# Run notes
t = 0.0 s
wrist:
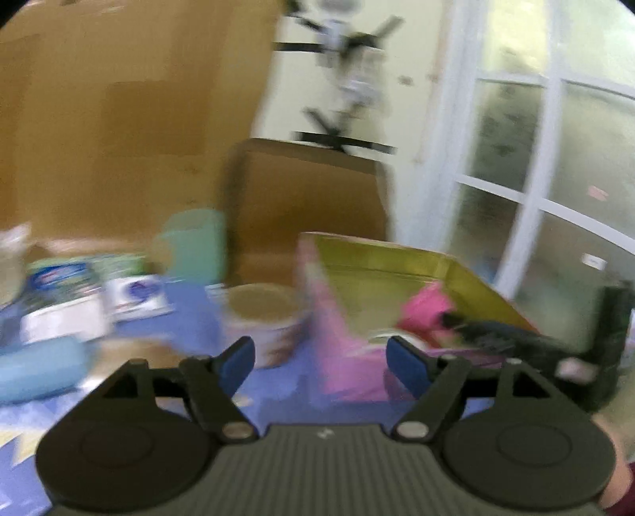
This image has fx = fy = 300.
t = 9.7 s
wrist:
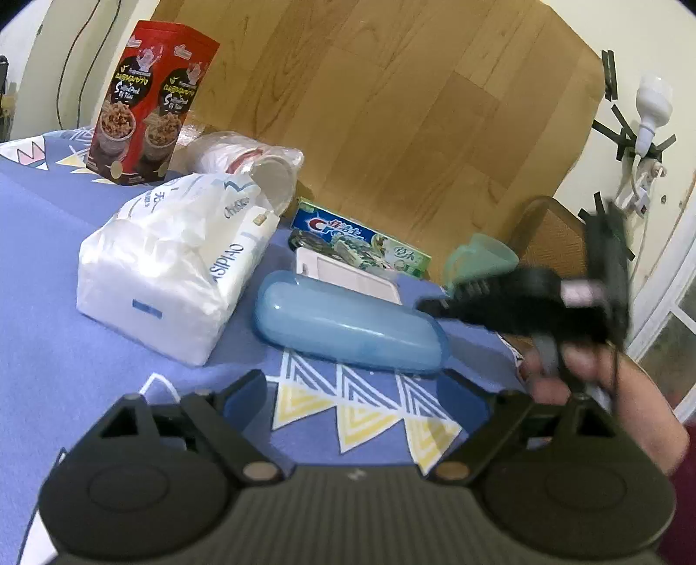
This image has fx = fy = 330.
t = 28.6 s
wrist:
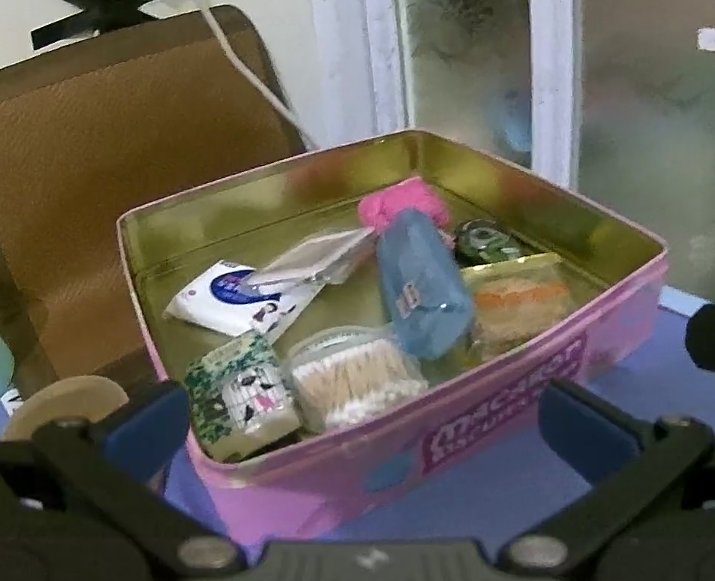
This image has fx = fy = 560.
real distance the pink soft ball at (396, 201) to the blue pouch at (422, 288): 10.5 cm.
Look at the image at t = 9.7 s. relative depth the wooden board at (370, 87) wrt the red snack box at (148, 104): 15.8 cm.
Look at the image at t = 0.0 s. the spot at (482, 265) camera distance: 52.1 cm.
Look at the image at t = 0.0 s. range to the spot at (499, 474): 3.8 cm.
